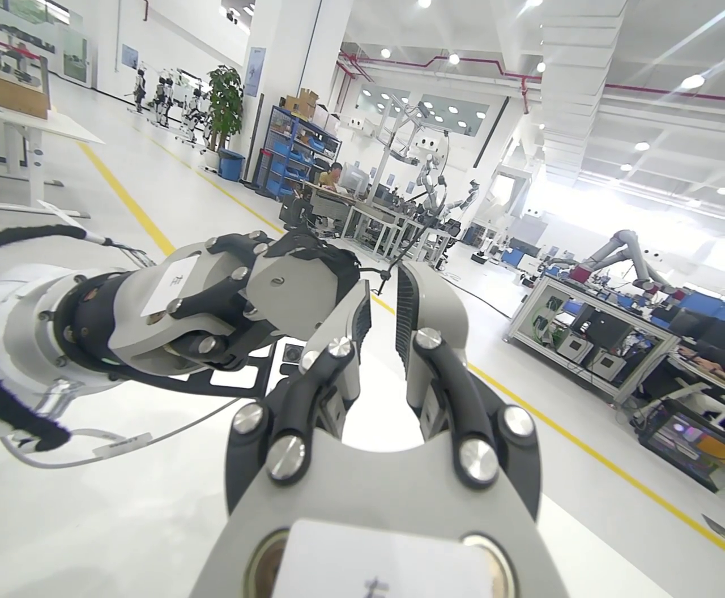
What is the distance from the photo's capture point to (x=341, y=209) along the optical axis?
4396 mm

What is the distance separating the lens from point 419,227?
13.872 feet

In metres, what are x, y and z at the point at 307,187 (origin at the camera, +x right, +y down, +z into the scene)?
(-1.269, -1.512, 4.142)

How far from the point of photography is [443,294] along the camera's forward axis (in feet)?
0.326

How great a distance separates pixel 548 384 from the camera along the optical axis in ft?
8.099

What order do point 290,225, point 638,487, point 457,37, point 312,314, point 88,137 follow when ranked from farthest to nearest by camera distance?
point 457,37, point 290,225, point 88,137, point 638,487, point 312,314

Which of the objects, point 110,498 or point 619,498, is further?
point 619,498

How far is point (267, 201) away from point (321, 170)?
1.211 m

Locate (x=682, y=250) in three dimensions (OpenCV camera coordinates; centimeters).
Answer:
(545.3, -53.1, 461.5)

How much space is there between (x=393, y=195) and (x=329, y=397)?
4.475m

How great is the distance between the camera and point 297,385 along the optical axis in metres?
0.073

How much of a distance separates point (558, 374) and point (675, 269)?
156.45 inches

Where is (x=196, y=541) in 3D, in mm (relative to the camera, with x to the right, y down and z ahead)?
(-208, 289, 278)

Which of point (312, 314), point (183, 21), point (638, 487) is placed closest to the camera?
point (312, 314)

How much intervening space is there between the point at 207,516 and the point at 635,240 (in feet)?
12.418

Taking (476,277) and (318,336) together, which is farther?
(476,277)

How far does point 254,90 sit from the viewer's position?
4420 mm

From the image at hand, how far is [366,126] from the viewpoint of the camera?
6162mm

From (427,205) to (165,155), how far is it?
4656 mm

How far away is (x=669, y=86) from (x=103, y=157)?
7846 mm

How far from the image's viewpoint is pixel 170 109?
5393 millimetres

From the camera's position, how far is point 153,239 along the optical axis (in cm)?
205.1

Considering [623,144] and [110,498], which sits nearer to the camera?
[110,498]
